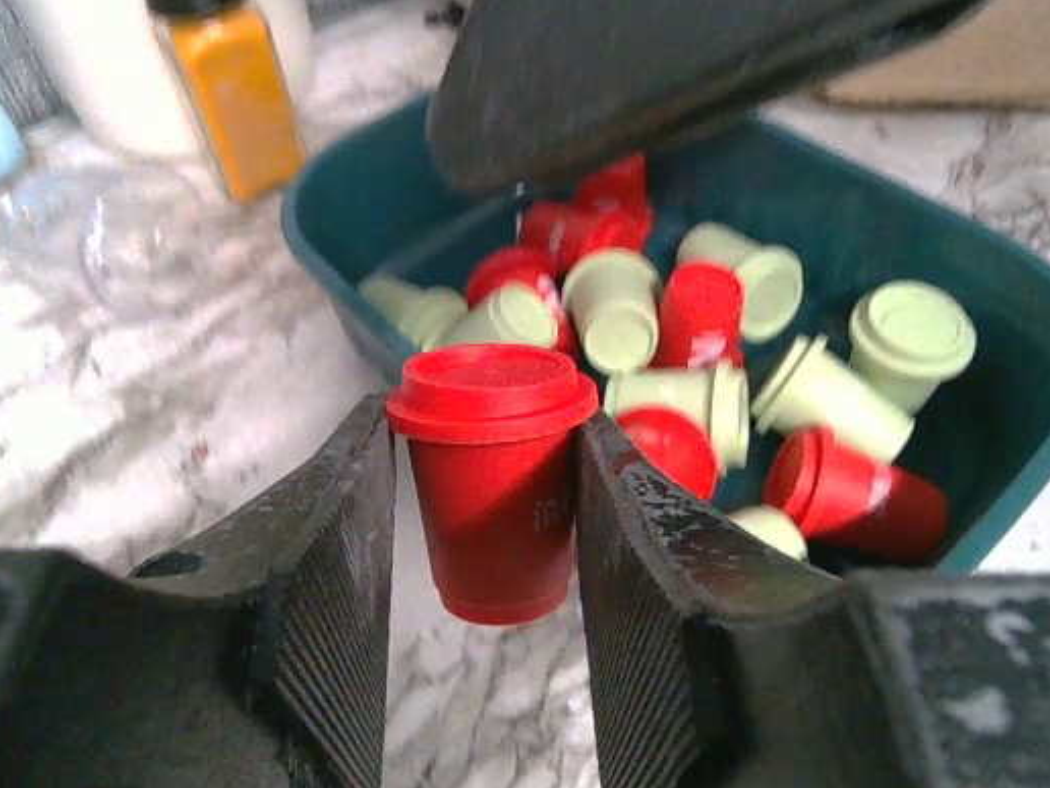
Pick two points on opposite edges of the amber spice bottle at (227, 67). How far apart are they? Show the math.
Real size ≈ 4.2 cm
Endpoints: (183, 87), (275, 48)
Apparent size = √((275 - 183)² + (87 - 48)²) = 100 px
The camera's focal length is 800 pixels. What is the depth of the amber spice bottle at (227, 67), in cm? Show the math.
Depth = focal length × real size / apparent size = 800 × 4.2 / 100 = 33.6 cm
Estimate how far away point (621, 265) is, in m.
0.287
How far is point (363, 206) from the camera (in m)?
0.317
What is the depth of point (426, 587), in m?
0.249
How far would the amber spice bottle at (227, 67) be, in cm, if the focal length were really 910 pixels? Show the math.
Depth = focal length × real size / apparent size = 910 × 4.2 / 100 = 38.2 cm
